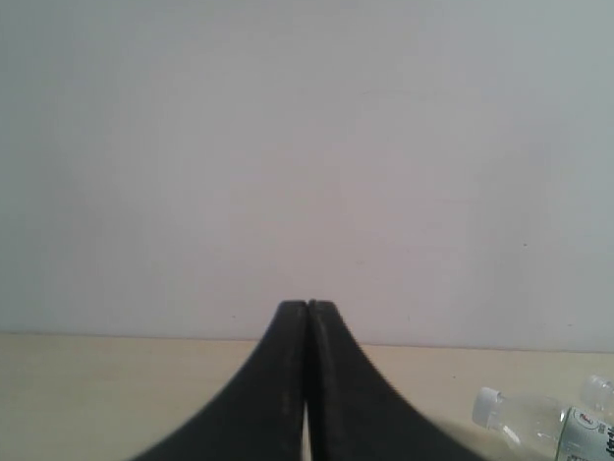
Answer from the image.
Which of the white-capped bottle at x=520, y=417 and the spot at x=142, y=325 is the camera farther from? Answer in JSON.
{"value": "spot at x=142, y=325"}
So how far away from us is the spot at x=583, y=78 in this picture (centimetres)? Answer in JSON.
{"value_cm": 62.5}
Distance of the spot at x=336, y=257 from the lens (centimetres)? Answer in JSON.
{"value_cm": 68.6}
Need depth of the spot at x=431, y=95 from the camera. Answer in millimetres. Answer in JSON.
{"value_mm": 620}
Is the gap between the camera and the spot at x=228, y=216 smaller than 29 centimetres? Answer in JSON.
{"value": false}
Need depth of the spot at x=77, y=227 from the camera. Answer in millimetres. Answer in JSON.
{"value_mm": 654}
